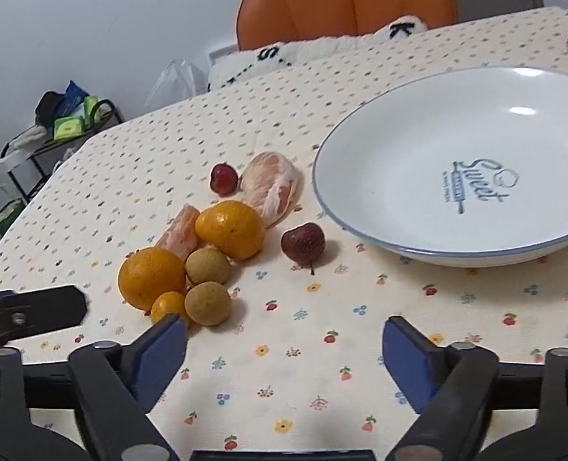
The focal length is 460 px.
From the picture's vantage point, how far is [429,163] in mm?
306

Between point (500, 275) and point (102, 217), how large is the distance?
1.176 feet

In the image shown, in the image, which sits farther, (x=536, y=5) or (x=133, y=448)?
(x=536, y=5)

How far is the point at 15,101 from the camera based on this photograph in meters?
1.982

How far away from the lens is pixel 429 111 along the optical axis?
1.079ft

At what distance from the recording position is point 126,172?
0.499m

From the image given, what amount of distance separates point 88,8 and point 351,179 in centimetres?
187.6

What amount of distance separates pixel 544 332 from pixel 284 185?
7.99 inches

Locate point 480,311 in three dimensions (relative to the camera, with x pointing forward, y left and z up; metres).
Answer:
(0.208, -0.095, -0.040)

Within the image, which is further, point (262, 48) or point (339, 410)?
point (262, 48)

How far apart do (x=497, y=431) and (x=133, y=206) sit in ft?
1.207

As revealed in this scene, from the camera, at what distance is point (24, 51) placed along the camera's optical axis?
181.5cm

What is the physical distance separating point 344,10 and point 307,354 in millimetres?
803

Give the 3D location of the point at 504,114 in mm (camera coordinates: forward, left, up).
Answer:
(305, -161, 83)

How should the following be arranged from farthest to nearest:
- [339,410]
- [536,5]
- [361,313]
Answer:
[536,5], [361,313], [339,410]

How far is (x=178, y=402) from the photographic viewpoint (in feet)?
0.749

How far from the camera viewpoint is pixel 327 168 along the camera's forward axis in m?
0.291

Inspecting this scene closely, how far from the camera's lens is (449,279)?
0.758 ft

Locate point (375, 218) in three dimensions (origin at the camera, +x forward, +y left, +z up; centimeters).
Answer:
(27.3, -5.5, 0.7)

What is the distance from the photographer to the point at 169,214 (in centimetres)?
38.8

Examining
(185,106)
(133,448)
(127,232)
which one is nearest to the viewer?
(133,448)

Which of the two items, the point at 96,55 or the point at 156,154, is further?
the point at 96,55

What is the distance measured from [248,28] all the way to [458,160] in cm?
73.2
